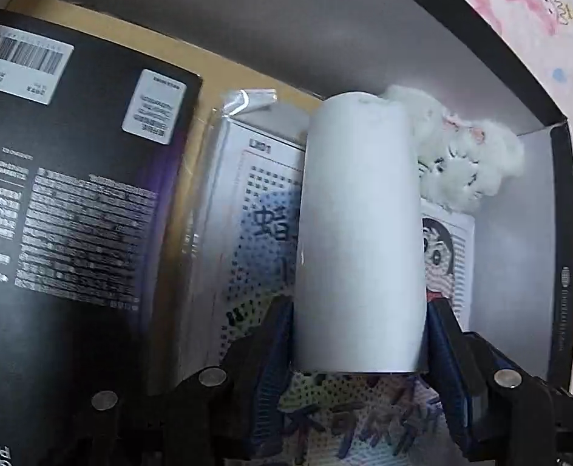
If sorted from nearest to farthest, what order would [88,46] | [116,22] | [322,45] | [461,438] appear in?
1. [461,438]
2. [88,46]
3. [116,22]
4. [322,45]

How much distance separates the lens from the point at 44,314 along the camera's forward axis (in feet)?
0.322

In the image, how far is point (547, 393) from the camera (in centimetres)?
6.4

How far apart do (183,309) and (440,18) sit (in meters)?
0.154

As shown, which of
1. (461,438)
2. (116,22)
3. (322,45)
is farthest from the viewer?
(322,45)

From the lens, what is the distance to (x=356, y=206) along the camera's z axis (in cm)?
11.5

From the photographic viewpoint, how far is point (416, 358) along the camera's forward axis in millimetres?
104

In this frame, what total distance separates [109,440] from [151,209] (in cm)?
7.5

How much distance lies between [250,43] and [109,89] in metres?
0.080

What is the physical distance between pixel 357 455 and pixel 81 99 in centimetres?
19.1

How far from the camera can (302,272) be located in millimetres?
120

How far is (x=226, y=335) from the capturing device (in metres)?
0.135

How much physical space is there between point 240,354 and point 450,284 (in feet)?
0.470

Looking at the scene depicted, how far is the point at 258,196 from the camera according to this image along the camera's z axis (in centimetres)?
14.6

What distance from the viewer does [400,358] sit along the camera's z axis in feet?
0.334

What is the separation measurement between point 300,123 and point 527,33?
283mm

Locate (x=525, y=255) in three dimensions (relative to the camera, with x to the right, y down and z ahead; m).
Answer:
(0.140, 0.015, 0.188)

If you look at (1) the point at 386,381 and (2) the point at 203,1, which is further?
(1) the point at 386,381

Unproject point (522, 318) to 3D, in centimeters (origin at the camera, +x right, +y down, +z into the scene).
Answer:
(13.4, 5.2, 18.1)

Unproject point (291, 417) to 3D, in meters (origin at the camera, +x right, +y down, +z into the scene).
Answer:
(-0.001, 0.078, 0.145)

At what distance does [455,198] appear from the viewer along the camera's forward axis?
7.40 inches

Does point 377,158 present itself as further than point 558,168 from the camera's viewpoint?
No

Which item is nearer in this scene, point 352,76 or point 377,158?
point 377,158
